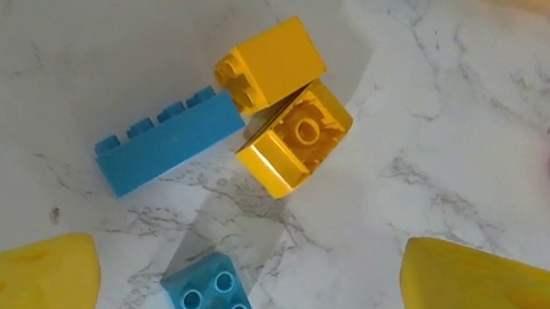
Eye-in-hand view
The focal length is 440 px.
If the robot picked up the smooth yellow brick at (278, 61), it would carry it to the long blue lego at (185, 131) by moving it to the left in the frame.
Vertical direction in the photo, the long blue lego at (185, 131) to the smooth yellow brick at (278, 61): up.
